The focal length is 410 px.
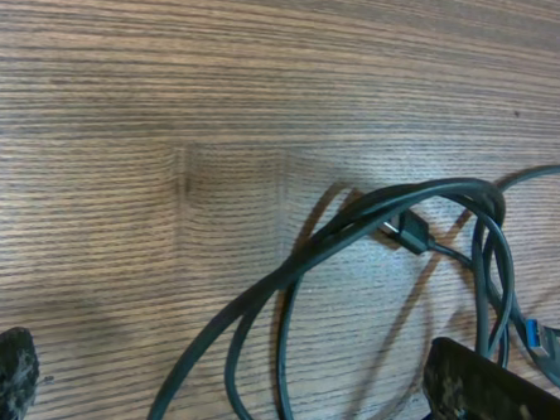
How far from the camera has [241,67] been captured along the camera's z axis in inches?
5.46

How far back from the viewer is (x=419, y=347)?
182 millimetres

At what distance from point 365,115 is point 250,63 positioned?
5.0 cm

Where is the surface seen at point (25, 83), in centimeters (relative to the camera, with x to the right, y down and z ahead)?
(-7.2, -3.6, 10.9)

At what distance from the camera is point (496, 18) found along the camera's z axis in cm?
19.3

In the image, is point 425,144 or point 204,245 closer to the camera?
point 204,245

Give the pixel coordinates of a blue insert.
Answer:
[535, 337]

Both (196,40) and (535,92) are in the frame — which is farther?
(535,92)

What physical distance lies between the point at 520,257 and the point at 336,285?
0.105 m

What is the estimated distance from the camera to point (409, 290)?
0.582ft

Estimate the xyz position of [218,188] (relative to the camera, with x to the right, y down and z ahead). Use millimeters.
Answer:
(-21, -7, 137)

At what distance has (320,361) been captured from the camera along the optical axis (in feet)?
0.521

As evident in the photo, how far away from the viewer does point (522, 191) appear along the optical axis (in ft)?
0.678

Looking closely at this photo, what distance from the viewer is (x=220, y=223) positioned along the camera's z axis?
138 mm

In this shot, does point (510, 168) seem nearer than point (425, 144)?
No

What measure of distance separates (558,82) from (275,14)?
155 millimetres

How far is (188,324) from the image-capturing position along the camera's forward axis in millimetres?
134
